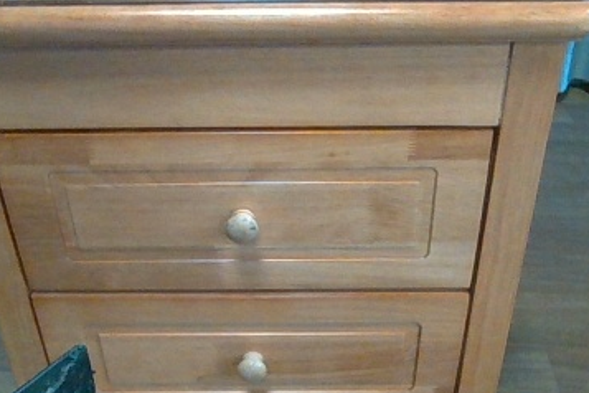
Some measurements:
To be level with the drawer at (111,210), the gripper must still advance 0.364m.
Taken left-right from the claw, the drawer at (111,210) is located 0.154m to the left.
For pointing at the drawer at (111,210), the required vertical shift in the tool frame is down.
